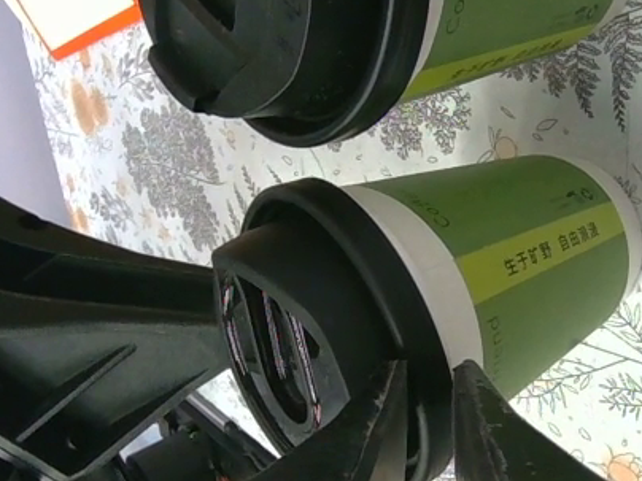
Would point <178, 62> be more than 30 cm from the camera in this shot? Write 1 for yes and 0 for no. 0
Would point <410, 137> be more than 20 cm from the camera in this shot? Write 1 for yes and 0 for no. 1
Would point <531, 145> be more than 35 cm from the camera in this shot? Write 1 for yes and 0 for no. 0
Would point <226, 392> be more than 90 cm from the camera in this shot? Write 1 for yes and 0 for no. 0
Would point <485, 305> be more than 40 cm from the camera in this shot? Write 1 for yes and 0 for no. 0
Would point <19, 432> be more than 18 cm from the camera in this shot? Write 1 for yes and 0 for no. 1
